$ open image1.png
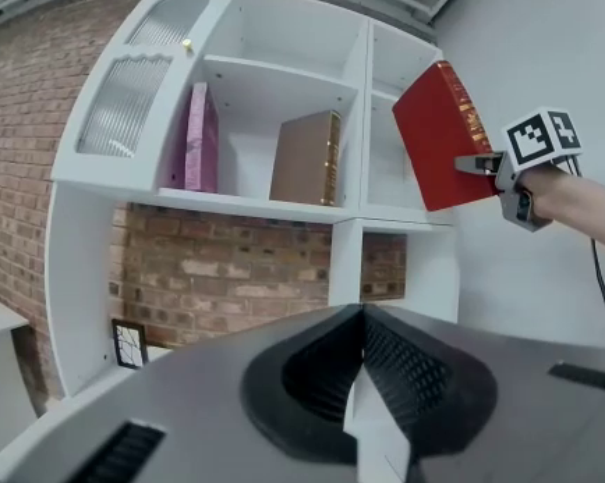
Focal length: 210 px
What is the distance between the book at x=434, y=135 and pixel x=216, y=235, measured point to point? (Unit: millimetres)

665 mm

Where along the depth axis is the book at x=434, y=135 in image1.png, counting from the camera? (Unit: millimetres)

319 mm

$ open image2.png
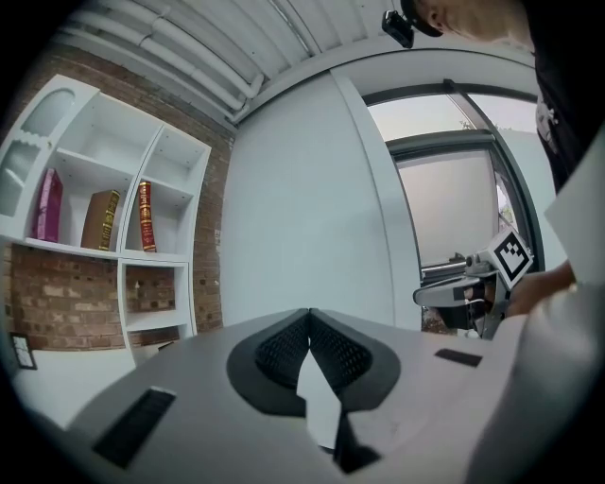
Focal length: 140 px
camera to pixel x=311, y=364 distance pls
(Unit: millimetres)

537 mm

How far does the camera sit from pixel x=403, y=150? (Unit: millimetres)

703 mm

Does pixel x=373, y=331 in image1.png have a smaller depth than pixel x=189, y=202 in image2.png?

Yep

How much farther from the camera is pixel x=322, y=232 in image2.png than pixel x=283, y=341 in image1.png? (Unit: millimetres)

534 mm

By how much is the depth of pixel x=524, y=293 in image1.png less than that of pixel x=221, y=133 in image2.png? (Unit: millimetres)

567 mm

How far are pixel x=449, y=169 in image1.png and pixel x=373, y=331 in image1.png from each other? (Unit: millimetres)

363 mm

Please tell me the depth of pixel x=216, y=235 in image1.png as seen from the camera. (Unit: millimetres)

682 mm

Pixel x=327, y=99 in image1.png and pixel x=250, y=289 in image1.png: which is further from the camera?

Pixel x=250, y=289 in image1.png

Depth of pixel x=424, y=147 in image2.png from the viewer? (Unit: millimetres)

637 mm

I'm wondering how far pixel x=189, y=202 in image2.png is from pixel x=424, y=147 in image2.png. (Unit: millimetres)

1384 mm

